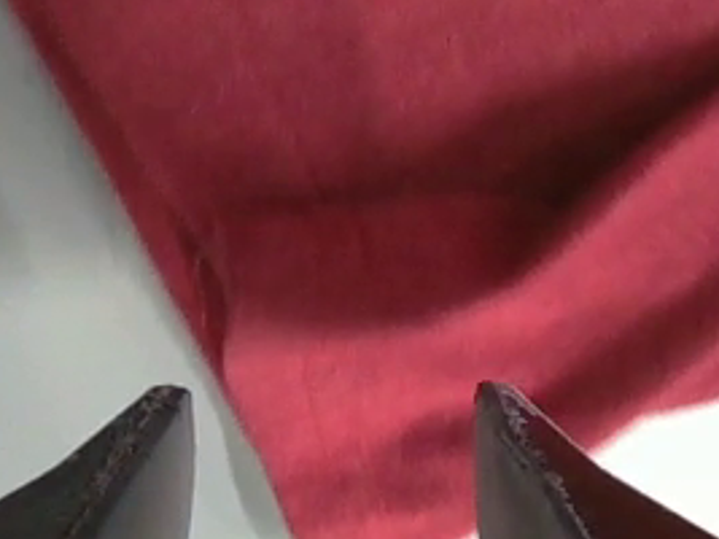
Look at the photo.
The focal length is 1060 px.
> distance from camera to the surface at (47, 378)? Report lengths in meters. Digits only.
0.178
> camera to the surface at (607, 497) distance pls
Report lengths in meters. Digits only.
0.101
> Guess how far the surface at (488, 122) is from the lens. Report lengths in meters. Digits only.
0.166
